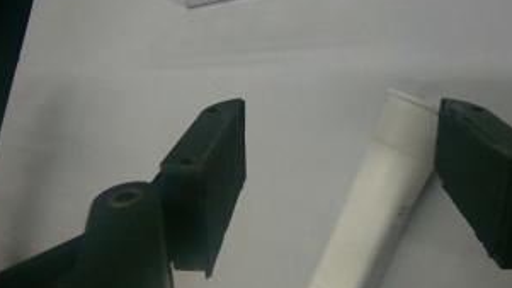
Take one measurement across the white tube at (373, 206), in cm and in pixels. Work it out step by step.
Actual size ≈ 2.5 cm
Edge pixels: (349, 196), (407, 220)
Apparent size = √((407 − 349)² + (220 − 196)²) = 63 px
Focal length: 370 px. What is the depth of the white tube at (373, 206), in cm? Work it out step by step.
Depth = focal length × actual size / apparent size = 370 × 2.5 / 63 = 14.7 cm
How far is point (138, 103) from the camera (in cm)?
27.2
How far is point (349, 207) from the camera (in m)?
0.153
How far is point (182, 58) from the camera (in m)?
0.250
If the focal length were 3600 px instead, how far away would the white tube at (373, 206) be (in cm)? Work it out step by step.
Depth = focal length × actual size / apparent size = 3600 × 2.5 / 63 = 142.9 cm
